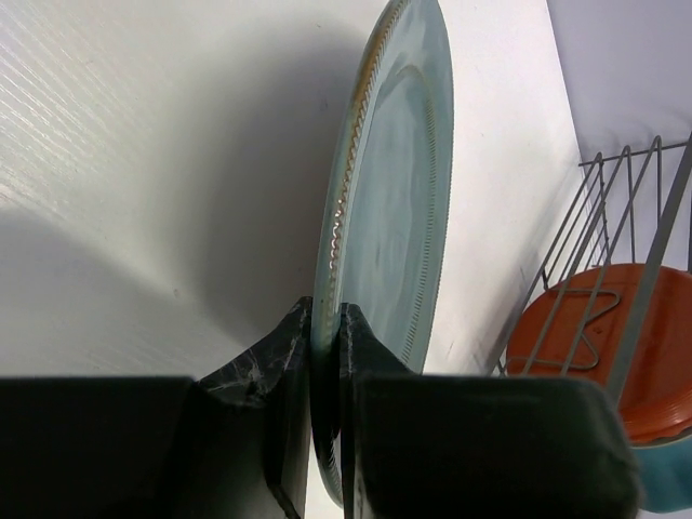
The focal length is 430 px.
Prompt: If you measured straight from point [327, 281] to point [296, 337] with a ruler, what would you get?
Response: 0.6 inches

Prompt: Find the depth of point [296, 337].
Response: 4.1 inches

Prompt: I'm trying to figure out if point [71, 348] or point [327, 281] is closer to the camera. Which?
Response: point [327, 281]

Prompt: Distance, point [125, 391] to point [71, 348]?
Response: 5.3 inches

Prompt: Length of the straight line joining point [651, 349] and point [291, 290]?
Response: 10.6 inches

